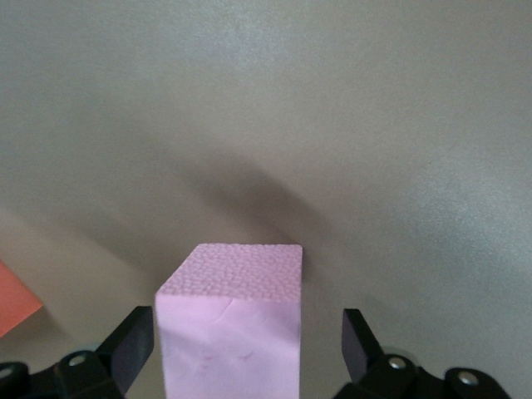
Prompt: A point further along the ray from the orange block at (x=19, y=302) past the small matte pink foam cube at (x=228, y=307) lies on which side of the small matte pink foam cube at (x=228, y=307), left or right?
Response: right

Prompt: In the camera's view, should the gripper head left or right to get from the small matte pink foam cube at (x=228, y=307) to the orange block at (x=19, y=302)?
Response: left

